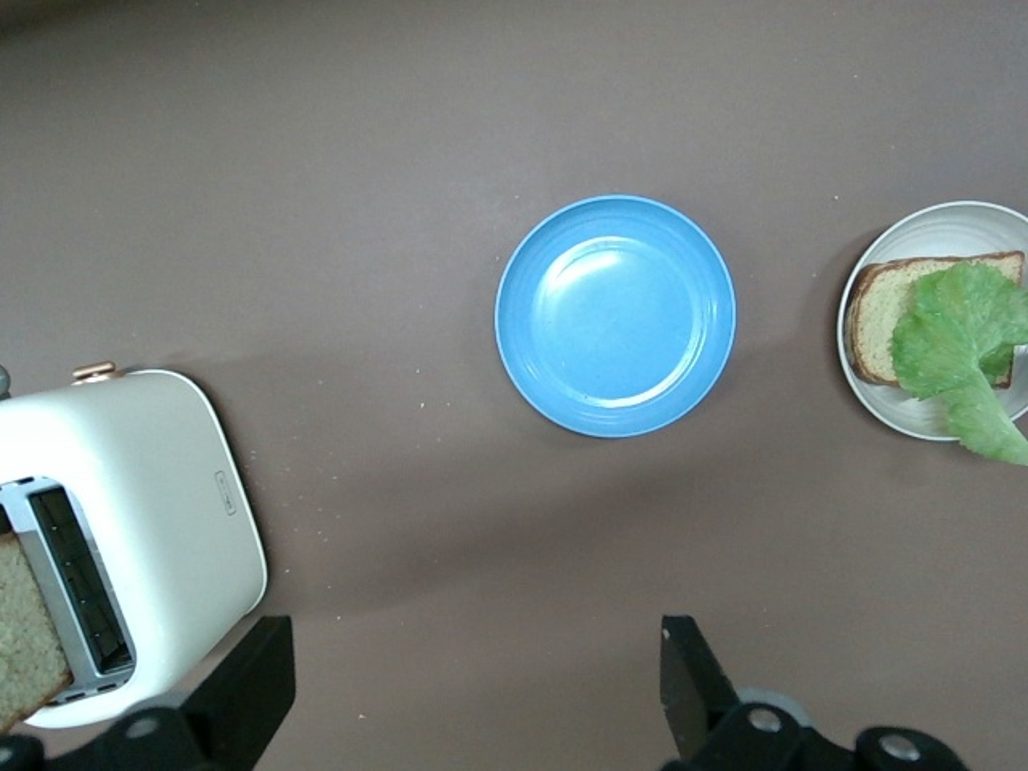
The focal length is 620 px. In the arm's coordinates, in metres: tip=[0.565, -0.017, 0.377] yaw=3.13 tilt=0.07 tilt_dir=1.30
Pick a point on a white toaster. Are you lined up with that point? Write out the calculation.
White toaster: pixel (122, 498)
Going straight down, the gripper lands at: (516, 395)
Error right in the picture ~ -0.251 m
Error up in the picture ~ -0.039 m
Picture right, in the arm's axes = (cos(yaw), sin(yaw)) = (cos(3.13), sin(3.13)) = (-1.000, 0.012)
Picture up, in the arm's axes = (-sin(yaw), cos(yaw)) = (-0.012, -1.000)
Move = error right * picture right + error up * picture up = -0.251 * (-1.000, 0.012) + (-0.039) * (-0.012, -1.000) = (0.251, 0.036) m
Goal = tip + move = (0.565, -0.017) + (0.251, 0.036) = (0.816, 0.019) m
Distance to move = sqrt(0.251**2 + 0.036**2) = 0.254 m
Lined up (within 0.02 m)? 0.254 >= 0.02, so no
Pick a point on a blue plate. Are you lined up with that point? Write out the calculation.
Blue plate: pixel (615, 301)
Going straight down, the gripper lands at: (516, 395)
Error right in the picture ~ 0.086 m
Error up in the picture ~ 0.080 m
Picture right, in the arm's axes = (cos(yaw), sin(yaw)) = (cos(3.13), sin(3.13)) = (-1.000, 0.012)
Picture up, in the arm's axes = (-sin(yaw), cos(yaw)) = (-0.012, -1.000)
Move = error right * picture right + error up * picture up = 0.086 * (-1.000, 0.012) + 0.080 * (-0.012, -1.000) = (-0.087, -0.079) m
Goal = tip + move = (0.565, -0.017) + (-0.087, -0.079) = (0.478, -0.096) m
Distance to move = sqrt((-0.087)**2 + (-0.079)**2) = 0.118 m
Lined up (within 0.02 m)? 0.118 >= 0.02, so no
